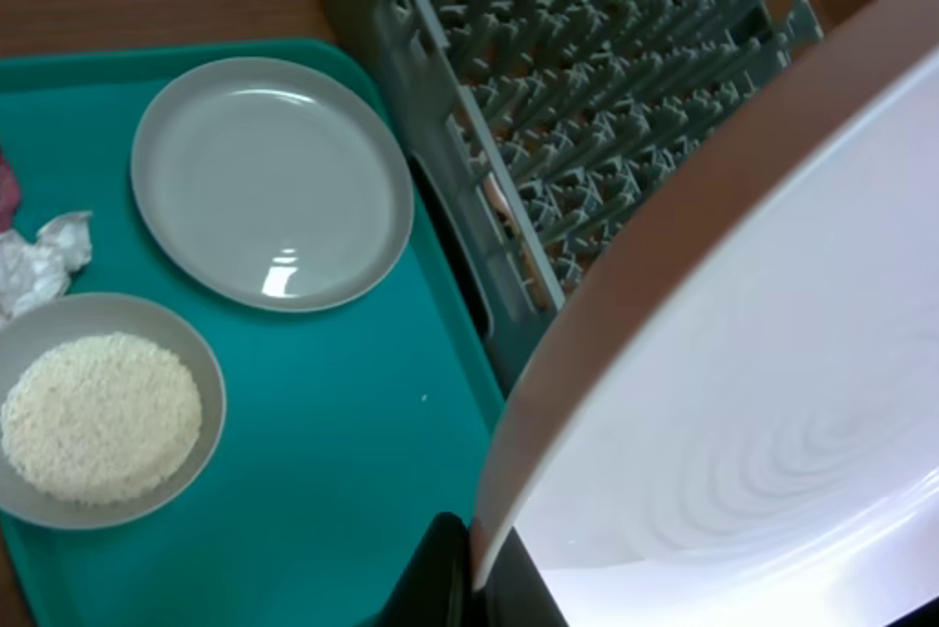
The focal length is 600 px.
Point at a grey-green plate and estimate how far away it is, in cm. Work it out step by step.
Pixel: (273, 185)
Edge pixels: (134, 184), (410, 184)
Span in the image = 410 − 134 = 276 px
Real span ≈ 18.5 cm
Distance from the camera = focal length × real span / span in the image = 600 × 18.5 / 276 = 40.2 cm
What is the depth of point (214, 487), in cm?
35.7
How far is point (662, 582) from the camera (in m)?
0.15
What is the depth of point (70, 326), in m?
0.32
